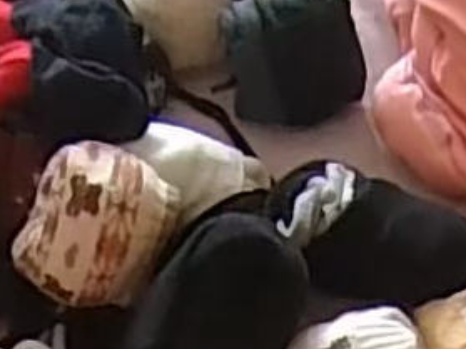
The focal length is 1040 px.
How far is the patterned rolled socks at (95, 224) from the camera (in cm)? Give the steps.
Edge pixels: (135, 155), (51, 299)
Physical size ≈ 8.0 cm
Size in the image = √((135 - 51)² + (299 - 155)²) = 167 px
Depth = focal length × physical size / size in the image = 1040 × 8.0 / 167 = 49.8 cm
